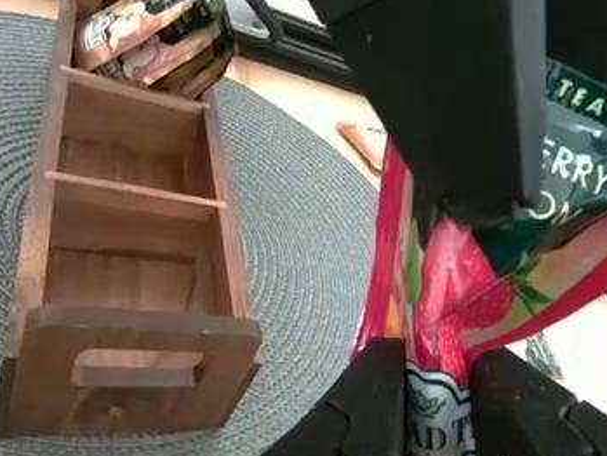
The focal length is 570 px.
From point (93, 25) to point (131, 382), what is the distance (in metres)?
0.198

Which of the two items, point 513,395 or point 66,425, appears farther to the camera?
point 66,425

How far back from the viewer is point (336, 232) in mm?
351

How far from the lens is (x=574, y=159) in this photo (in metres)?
0.076

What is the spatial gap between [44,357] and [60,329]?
0.014m

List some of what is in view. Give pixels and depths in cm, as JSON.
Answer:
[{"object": "wooden tray", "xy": [129, 270], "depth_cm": 25.7}, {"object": "red-and-green tea packet", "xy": [513, 270], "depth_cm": 8.0}]

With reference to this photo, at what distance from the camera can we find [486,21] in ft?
0.206

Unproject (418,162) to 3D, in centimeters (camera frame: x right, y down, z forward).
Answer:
(1.5, -0.9, 7.3)

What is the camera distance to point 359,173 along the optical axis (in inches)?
16.33

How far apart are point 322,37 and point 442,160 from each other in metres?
0.485

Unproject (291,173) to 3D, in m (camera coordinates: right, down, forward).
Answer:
(-0.006, -0.036, 0.382)

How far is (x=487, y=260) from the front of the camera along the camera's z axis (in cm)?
8.0

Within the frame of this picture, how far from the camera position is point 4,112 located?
0.314 meters

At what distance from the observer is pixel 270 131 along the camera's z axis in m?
0.408

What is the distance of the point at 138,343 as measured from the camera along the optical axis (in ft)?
0.585

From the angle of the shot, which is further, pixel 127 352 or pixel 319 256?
pixel 319 256

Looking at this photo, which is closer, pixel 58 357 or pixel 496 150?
pixel 496 150

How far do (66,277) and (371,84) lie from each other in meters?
0.204
